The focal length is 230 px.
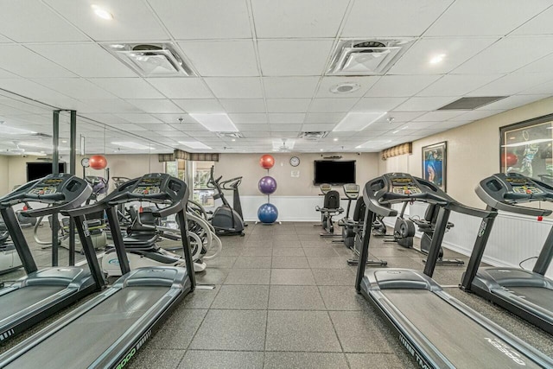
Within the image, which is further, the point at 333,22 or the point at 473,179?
the point at 473,179

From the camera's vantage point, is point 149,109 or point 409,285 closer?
point 409,285

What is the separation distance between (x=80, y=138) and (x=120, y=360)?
4.99 metres

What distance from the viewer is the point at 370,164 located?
8.55 m

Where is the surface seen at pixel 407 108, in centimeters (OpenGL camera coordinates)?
(203, 118, -364)

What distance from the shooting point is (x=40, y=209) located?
2.14m

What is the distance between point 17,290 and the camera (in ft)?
8.23

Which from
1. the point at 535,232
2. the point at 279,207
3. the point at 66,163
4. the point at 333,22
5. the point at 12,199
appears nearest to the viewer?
the point at 333,22

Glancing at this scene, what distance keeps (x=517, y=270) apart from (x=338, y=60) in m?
3.23

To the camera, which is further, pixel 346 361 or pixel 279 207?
pixel 279 207

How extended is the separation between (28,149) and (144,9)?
19.1ft

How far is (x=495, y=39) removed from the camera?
1.90 metres

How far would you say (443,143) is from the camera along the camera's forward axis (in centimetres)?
518

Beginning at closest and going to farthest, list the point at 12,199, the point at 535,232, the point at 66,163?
1. the point at 12,199
2. the point at 535,232
3. the point at 66,163

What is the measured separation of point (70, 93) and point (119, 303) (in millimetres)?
2716

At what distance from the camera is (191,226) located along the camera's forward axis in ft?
16.1

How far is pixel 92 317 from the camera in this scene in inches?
80.3

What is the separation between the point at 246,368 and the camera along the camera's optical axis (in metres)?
1.71

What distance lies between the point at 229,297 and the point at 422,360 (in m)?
1.94

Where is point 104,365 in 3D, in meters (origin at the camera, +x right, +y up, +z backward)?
(-1.09, -1.14, -1.48)

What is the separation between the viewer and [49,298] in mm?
2375

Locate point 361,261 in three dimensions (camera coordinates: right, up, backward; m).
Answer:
(1.01, -0.91, -2.77)

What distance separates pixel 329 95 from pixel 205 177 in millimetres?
6900
